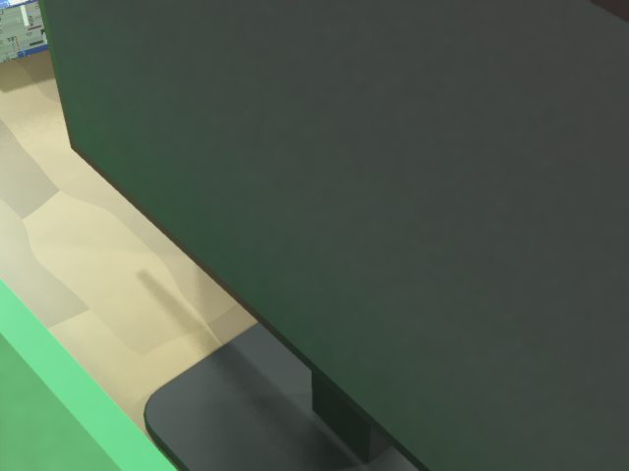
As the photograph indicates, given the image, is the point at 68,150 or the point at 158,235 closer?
the point at 158,235

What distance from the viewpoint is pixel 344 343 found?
2.073 ft

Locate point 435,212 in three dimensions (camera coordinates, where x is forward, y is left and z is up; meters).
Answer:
(0.493, -0.053, 0.010)

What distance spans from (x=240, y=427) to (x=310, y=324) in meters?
0.118

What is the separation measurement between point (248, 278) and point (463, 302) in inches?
8.24

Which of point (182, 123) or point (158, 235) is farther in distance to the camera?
point (158, 235)

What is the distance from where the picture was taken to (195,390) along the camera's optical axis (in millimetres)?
756

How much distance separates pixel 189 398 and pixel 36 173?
271 millimetres

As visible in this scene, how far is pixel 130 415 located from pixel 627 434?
0.386 meters

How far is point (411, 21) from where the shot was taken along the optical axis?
1.442 ft

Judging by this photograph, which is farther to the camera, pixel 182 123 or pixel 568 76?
pixel 182 123

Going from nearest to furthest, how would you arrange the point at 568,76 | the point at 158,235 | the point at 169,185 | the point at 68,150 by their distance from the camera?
the point at 568,76 < the point at 169,185 < the point at 158,235 < the point at 68,150

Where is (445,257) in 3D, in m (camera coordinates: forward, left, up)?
(0.505, -0.059, -0.010)

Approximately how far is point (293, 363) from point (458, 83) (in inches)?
14.62

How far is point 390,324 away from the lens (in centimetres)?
57.8

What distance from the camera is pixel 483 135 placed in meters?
0.440

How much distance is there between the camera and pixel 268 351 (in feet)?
2.550

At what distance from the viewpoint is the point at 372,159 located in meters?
0.512

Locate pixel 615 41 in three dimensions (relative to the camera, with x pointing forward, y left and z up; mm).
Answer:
(363, -97, 63)

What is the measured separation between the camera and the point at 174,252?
85.5 cm

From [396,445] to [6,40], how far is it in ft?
1.843

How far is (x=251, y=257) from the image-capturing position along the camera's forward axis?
0.673 meters

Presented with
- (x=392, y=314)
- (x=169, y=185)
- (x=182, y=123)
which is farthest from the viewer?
(x=169, y=185)
